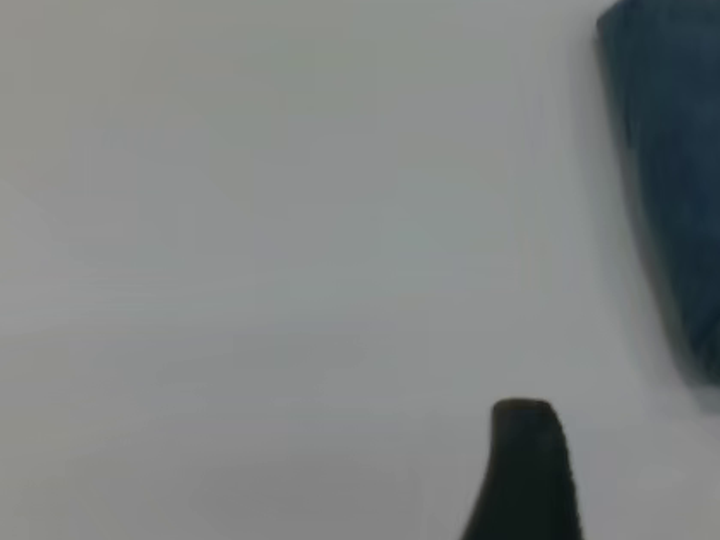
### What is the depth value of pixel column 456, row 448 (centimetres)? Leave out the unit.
46.2

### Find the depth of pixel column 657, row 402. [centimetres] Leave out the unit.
47.7

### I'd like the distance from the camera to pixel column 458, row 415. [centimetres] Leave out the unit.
47.1

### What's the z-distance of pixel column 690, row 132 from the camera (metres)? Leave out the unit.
0.528

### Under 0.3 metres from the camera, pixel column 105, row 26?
no

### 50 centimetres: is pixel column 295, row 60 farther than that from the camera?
yes

